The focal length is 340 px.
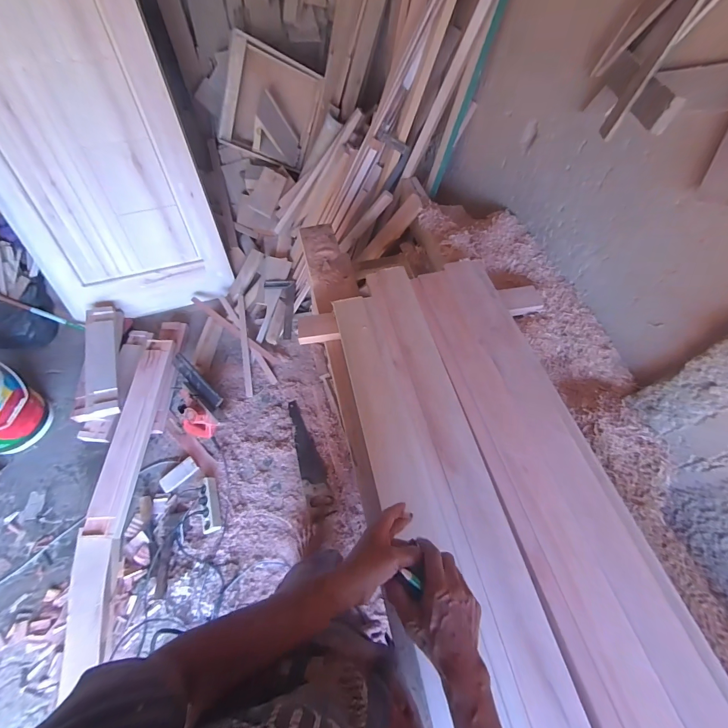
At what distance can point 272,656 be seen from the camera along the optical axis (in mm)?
388

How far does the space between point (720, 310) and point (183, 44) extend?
245.6 centimetres

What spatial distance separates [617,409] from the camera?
799 millimetres

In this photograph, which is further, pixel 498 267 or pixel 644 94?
pixel 498 267

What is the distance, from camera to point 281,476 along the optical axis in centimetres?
139.1

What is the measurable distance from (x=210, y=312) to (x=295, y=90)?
124.2cm

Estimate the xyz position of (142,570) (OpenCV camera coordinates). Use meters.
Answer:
(-0.772, 0.721, 1.187)

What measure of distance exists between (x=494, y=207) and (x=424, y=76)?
0.480 metres

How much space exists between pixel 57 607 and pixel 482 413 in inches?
59.37

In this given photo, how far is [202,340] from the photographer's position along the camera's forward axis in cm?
167.8

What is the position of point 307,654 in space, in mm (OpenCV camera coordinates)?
(-66, 343, 401)

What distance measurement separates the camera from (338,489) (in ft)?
4.423

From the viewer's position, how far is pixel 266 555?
48.85 inches

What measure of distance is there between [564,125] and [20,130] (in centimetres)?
189.7

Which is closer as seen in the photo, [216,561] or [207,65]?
[216,561]

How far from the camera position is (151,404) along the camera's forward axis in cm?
143.0

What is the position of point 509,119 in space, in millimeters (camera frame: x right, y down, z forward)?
(460, -773, 1076)

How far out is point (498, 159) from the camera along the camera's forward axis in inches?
45.32

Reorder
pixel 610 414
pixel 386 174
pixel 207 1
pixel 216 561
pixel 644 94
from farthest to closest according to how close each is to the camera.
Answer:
1. pixel 207 1
2. pixel 386 174
3. pixel 216 561
4. pixel 610 414
5. pixel 644 94

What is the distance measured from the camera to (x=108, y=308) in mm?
1628

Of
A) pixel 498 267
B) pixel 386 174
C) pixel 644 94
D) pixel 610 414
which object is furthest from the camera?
pixel 386 174

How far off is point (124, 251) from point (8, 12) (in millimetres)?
811

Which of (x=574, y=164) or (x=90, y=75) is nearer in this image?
(x=574, y=164)
